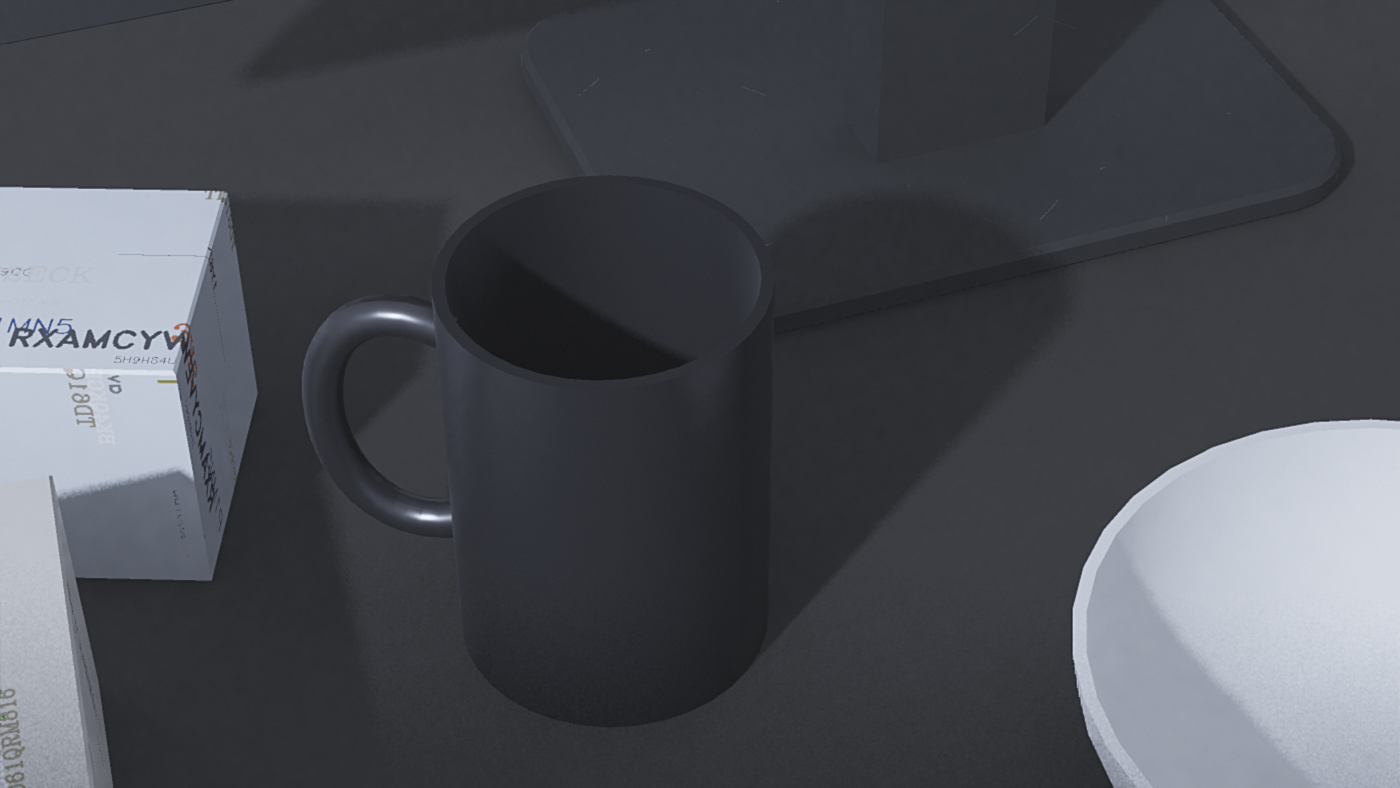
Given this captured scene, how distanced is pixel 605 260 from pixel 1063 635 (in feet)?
0.485

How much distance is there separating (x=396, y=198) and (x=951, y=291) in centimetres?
17.0

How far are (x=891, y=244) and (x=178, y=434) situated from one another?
0.738 ft

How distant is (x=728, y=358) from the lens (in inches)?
23.06

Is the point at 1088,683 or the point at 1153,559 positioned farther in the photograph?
the point at 1153,559

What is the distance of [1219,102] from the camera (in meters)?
0.825

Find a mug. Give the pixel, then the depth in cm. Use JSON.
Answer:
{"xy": [588, 475], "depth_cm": 59.2}

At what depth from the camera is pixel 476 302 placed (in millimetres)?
632

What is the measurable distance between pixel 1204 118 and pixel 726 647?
10.63 inches

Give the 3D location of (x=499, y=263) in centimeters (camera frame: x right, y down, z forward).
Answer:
(-4.7, -3.1, 63.4)

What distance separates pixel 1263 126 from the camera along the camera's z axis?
0.815 metres

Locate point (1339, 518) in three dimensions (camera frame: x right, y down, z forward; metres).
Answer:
(0.156, 0.030, 0.653)

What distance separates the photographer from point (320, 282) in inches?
30.56

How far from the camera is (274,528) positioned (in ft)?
2.293

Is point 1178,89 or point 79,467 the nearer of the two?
point 79,467

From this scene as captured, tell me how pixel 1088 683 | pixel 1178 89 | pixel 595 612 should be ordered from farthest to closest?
pixel 1178 89
pixel 595 612
pixel 1088 683

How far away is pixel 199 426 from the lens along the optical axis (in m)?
0.665

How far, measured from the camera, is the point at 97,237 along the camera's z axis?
2.223ft
